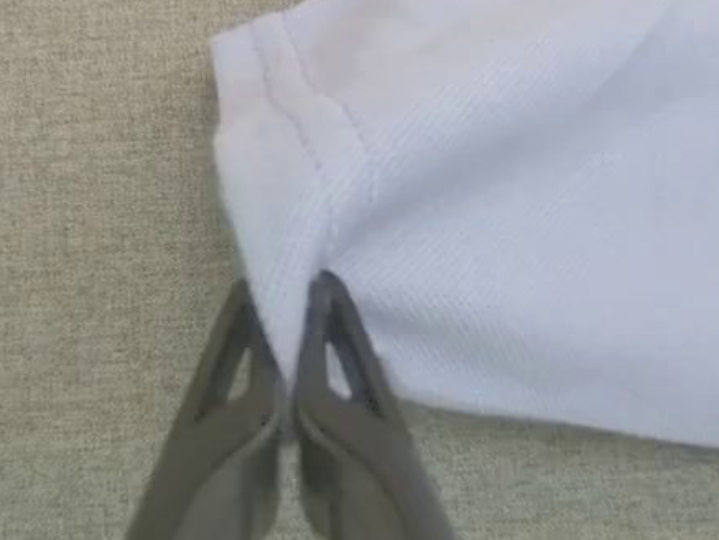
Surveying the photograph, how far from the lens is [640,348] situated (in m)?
0.155

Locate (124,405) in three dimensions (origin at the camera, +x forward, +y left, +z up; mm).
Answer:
(168, 50, -29)

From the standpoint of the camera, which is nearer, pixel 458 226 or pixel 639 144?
pixel 458 226

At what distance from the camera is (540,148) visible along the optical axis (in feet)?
0.486

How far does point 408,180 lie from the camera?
13.0cm

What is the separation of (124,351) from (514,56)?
100mm

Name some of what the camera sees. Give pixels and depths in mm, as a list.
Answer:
- garment (654, 172): 163 mm

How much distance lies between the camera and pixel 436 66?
0.137 metres

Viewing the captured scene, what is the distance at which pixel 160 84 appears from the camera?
0.627ft

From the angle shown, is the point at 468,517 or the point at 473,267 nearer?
the point at 473,267

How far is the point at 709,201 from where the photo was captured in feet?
0.557

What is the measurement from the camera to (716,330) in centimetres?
16.4

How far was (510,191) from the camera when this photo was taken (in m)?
0.146

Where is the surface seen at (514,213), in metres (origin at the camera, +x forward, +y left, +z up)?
(0.146, -0.027, 0.010)

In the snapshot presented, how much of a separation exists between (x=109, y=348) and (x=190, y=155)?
4.9 cm

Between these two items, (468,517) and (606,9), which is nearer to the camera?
(606,9)

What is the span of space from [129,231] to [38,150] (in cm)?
3.0

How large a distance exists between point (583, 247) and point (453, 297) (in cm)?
3.0
